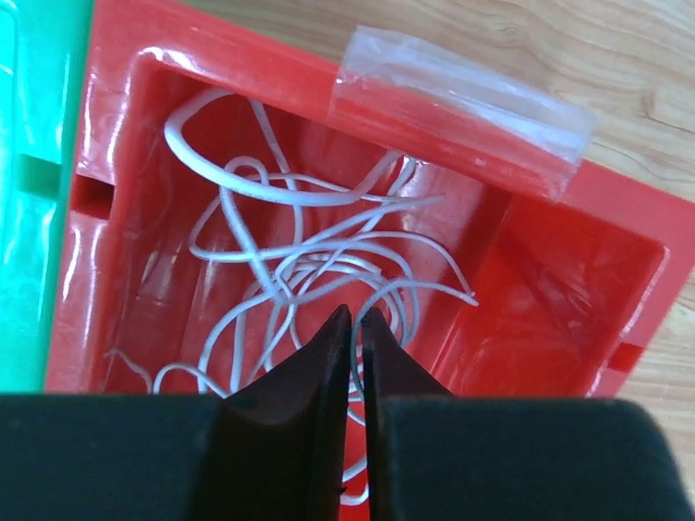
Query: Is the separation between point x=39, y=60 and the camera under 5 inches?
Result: Yep.
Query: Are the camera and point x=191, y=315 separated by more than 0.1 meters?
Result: Yep.
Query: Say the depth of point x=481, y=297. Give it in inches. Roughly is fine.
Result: About 7 inches.
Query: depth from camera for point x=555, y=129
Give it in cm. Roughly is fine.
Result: About 8 centimeters.
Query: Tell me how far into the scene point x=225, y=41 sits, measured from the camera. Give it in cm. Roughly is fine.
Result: About 7 centimeters.
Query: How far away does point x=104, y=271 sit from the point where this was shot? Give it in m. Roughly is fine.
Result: About 0.09 meters.
